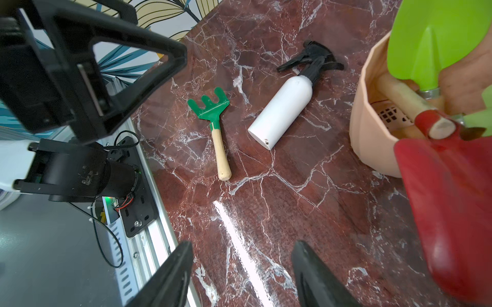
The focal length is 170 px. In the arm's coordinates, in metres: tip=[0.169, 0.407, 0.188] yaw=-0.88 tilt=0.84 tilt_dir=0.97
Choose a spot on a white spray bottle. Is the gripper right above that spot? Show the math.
White spray bottle: at (270, 125)
Spot straight below the gripper: (277, 228)
Gap right in the image ≈ 0.003 m
Gap up in the image ≈ 0.135 m
Image right, in the arm's axes = (cos(yaw), sin(yaw)) = (cos(-0.88), sin(-0.88)) = (0.637, -0.771)
Image up, in the arm's axes = (-sin(yaw), cos(yaw)) = (0.771, 0.637)
Move = gap right * image right + gap up * image up = 0.003 * (0.637, -0.771) + 0.135 * (0.771, 0.637) = (0.106, 0.084) m
Goal = tip + move = (0.169, 0.407) + (0.106, 0.084) = (0.275, 0.491) m
Distance to move = sqrt(0.106^2 + 0.084^2) = 0.135 m
Lined up (within 0.02 m)? 0.135 >= 0.02, so no
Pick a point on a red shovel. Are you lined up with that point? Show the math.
Red shovel: at (446, 166)
Spot straight below the gripper: (277, 228)
Gap right in the image ≈ 0.128 m
Gap up in the image ≈ 0.046 m
Image right, in the arm's axes = (cos(yaw), sin(yaw)) = (cos(-0.88), sin(-0.88)) = (0.637, -0.771)
Image up, in the arm's axes = (-sin(yaw), cos(yaw)) = (0.771, 0.637)
Move = gap right * image right + gap up * image up = 0.128 * (0.637, -0.771) + 0.046 * (0.771, 0.637) = (0.117, -0.069) m
Goal = tip + move = (0.169, 0.407) + (0.117, -0.069) = (0.286, 0.338) m
Distance to move = sqrt(0.117^2 + (-0.069)^2) = 0.136 m
Lined up (within 0.02 m)? 0.136 >= 0.02, so no
